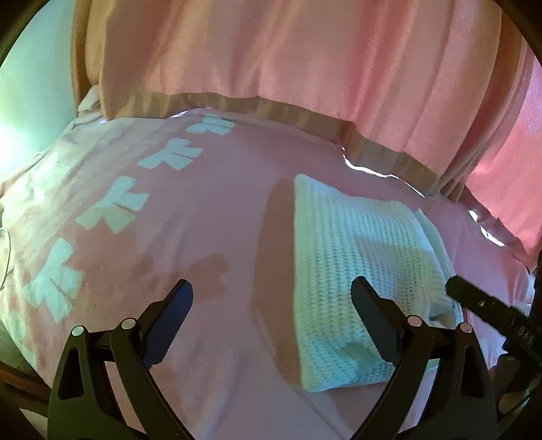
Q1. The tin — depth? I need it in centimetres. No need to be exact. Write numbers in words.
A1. Not visible

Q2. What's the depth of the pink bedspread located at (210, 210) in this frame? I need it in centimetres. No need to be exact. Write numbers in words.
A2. Twenty-seven centimetres

